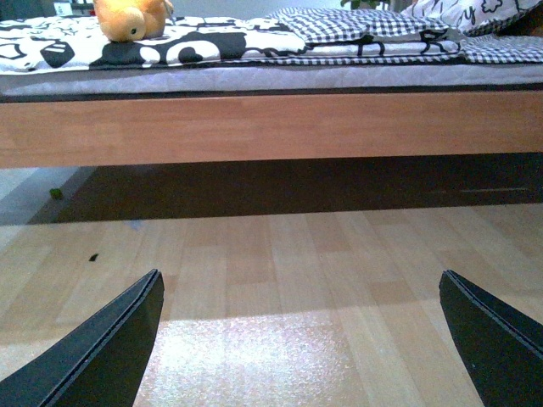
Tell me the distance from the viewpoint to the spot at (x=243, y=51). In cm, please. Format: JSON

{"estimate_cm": 78.5}

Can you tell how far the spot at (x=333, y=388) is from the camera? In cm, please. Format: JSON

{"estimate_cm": 60.3}

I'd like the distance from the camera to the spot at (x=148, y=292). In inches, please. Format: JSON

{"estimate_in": 3.6}

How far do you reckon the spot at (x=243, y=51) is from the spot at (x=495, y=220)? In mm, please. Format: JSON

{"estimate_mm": 912}

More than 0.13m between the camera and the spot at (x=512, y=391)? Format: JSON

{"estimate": false}

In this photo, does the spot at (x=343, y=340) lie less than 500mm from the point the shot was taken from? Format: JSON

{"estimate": false}

